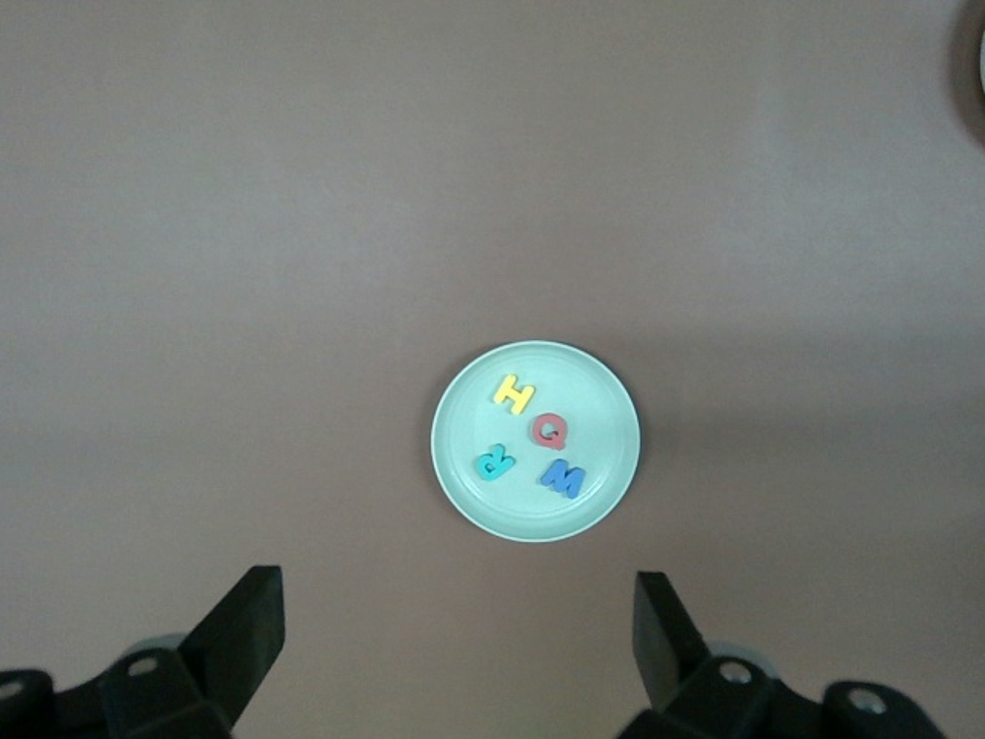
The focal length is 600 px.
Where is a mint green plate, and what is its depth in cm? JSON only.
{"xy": [534, 496], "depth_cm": 60.0}
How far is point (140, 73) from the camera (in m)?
0.540
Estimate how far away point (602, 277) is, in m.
0.572
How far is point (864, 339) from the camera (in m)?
0.582
